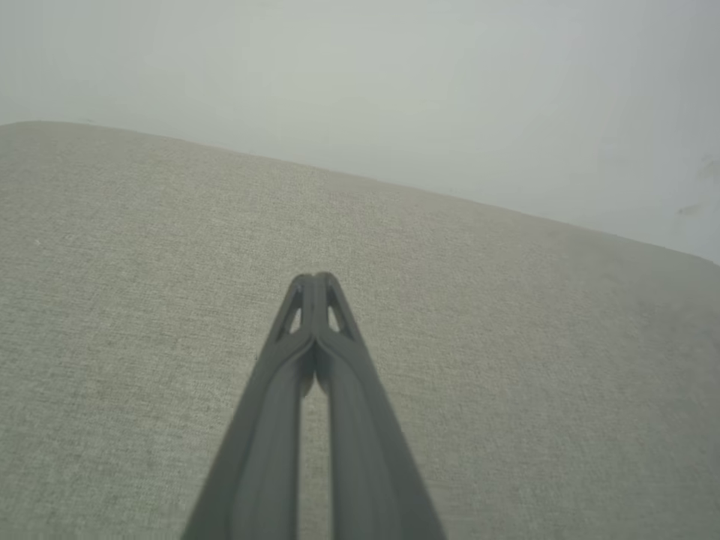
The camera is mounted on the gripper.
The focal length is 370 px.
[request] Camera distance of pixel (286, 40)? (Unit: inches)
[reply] 20.9in.
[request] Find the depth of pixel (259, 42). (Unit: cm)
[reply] 52.8cm.
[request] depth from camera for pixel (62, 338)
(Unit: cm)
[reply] 18.7cm.
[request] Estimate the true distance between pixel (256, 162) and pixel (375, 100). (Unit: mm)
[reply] 254mm.
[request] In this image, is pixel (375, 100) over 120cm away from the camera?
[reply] No.
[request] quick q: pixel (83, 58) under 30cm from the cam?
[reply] No.
